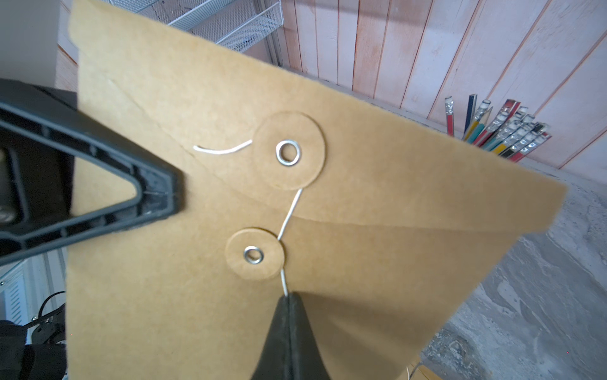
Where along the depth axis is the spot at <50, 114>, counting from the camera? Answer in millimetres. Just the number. 71
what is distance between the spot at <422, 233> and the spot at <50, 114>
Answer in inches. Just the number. 5.3
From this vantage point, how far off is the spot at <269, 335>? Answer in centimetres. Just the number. 7.2
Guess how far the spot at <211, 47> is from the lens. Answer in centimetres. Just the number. 6.9
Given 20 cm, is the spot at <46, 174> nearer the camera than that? yes
